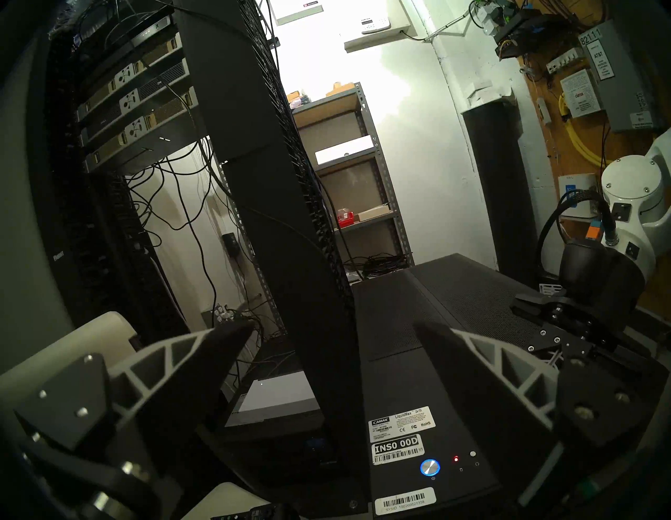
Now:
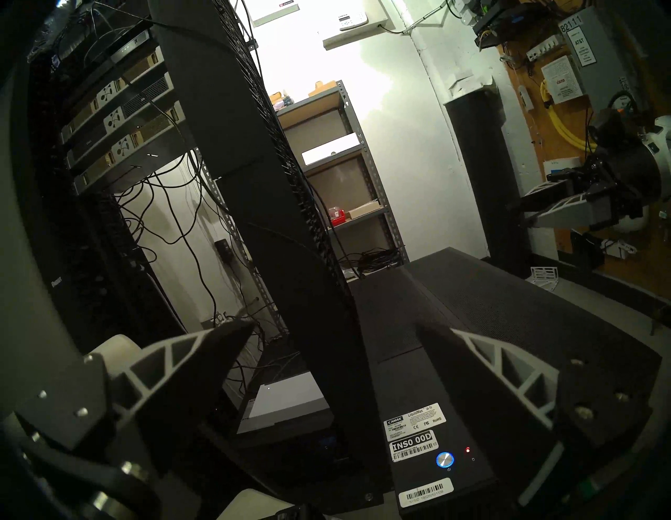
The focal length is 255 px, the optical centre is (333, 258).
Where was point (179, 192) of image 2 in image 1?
[190, 179]
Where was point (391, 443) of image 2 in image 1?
[374, 444]
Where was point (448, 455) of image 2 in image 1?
[434, 463]
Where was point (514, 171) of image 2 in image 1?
[528, 185]
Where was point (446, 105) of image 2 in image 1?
[463, 114]
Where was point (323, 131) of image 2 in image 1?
[337, 132]
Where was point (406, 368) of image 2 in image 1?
[399, 369]
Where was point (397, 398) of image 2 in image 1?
[386, 398]
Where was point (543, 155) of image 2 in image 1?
[559, 170]
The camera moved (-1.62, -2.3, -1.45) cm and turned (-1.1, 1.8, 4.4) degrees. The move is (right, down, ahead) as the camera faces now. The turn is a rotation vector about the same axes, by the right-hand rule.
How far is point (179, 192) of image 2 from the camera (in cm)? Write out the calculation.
Same point in image 1: (190, 179)
Lens distortion: too large to triangulate
Estimated depth ~ 146.1 cm
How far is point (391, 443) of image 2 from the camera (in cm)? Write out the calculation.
Same point in image 1: (374, 444)
Lens distortion: too large to triangulate
Estimated depth ~ 26.2 cm
